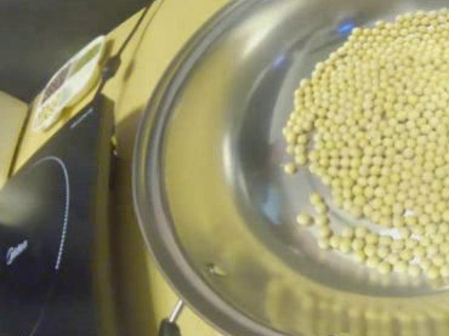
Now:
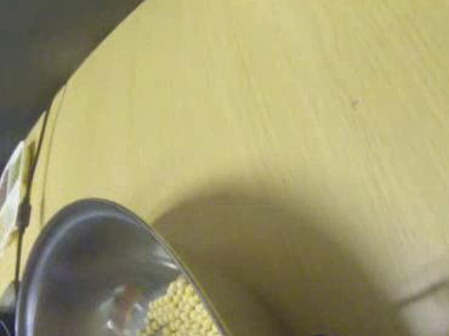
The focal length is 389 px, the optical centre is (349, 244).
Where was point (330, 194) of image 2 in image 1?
out of view
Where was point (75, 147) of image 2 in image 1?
[195, 18]
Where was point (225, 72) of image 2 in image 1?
out of view
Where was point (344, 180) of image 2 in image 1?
out of view
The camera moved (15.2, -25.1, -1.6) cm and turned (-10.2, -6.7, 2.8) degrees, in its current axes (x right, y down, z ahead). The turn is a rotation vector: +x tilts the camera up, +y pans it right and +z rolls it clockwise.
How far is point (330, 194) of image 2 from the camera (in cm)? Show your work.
Match in image 1: out of view, so can't triangulate
Depth by eye ≈ 19.8 cm
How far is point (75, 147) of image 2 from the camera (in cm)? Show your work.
Match in image 1: (195, 18)
Lens distortion: too large to triangulate
Depth by eye ≈ 36.1 cm
